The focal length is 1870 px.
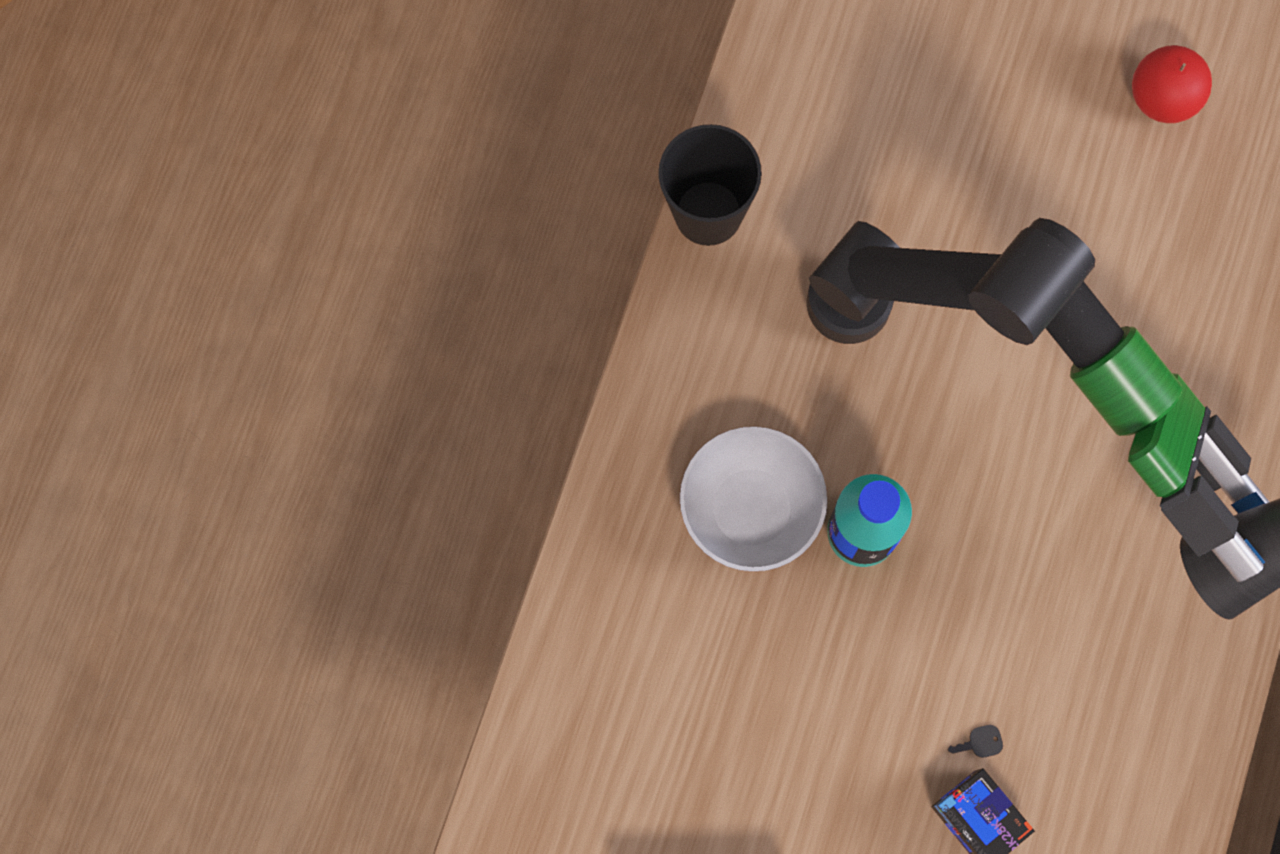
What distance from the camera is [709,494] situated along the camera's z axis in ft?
4.974

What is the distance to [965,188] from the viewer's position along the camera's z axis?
1.578 metres

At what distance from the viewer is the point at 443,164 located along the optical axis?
227.5 centimetres

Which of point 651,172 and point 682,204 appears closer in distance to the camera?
point 682,204

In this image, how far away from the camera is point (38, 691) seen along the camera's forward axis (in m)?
2.142

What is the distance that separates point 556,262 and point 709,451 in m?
0.792

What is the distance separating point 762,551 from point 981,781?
248 mm

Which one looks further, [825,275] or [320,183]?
[320,183]

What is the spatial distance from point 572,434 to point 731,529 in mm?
704

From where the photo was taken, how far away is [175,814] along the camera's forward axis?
2108 mm

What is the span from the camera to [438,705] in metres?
2.128

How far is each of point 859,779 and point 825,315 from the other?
372 mm

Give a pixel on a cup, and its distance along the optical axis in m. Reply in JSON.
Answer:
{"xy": [709, 181], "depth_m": 1.578}

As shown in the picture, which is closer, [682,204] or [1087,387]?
[1087,387]

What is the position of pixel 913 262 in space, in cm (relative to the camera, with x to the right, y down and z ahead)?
(19.8, -11.9, 135.4)

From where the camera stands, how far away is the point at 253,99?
230.0 centimetres

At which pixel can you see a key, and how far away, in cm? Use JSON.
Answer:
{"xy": [981, 742], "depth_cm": 147.1}

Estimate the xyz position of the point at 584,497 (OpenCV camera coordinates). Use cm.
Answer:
(-4.5, 5.8, 152.6)

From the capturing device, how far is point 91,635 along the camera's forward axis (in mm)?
2156
